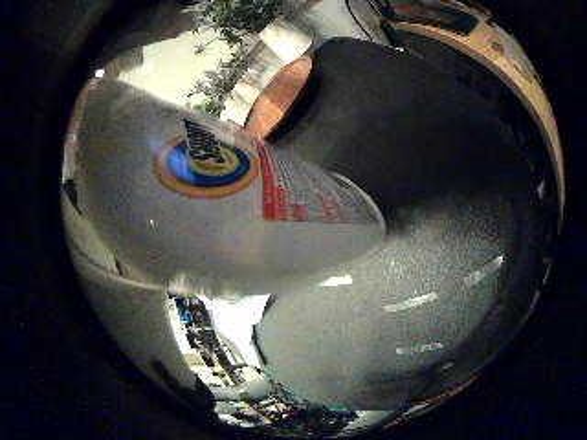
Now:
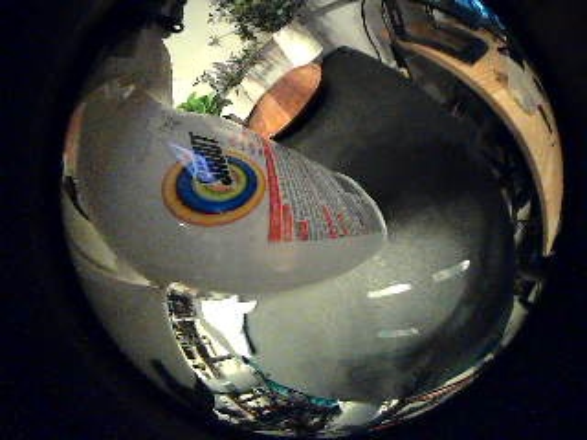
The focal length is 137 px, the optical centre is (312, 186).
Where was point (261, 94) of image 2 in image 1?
[256, 96]
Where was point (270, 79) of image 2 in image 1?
[264, 81]
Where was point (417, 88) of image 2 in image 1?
[417, 66]
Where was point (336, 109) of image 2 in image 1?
[332, 98]
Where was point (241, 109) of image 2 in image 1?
[238, 114]
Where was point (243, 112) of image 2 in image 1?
[240, 118]
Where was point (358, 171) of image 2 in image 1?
[362, 162]
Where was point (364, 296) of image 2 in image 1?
[377, 308]
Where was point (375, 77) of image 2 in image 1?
[371, 61]
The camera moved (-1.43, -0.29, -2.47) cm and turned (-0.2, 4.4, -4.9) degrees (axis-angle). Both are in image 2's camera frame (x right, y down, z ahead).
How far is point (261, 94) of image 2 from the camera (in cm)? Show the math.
Same point in image 1: (256, 96)
Lens distortion: too large to triangulate
Depth by eye ≈ 38.7 cm
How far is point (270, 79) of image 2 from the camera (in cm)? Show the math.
Same point in image 1: (264, 81)
Lens distortion: too large to triangulate
Depth by eye ≈ 43.4 cm
